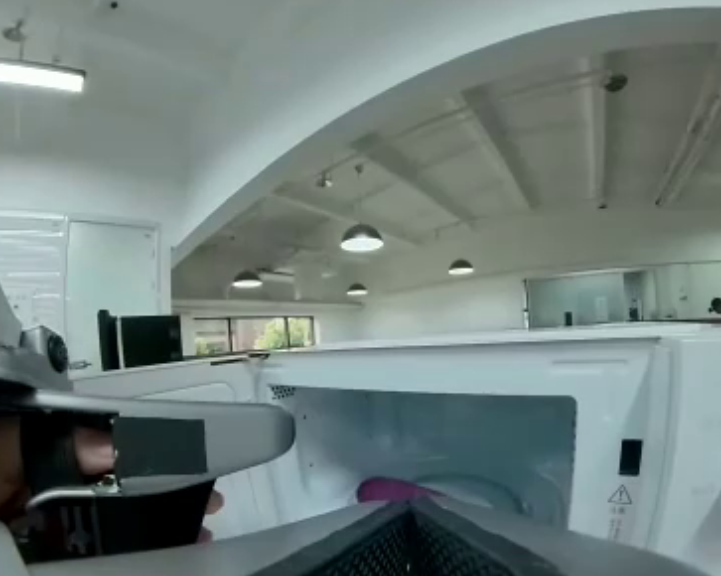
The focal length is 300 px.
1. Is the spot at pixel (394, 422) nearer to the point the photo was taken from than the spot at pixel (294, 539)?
no
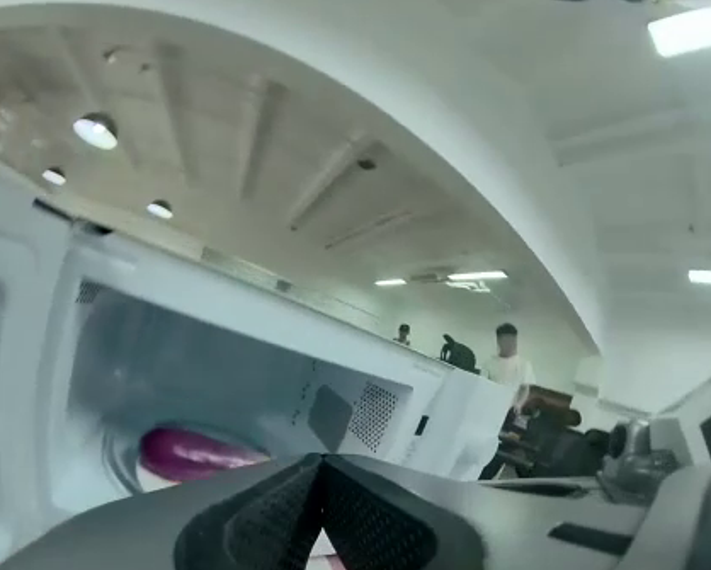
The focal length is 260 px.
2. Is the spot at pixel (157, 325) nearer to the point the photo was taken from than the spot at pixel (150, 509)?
no
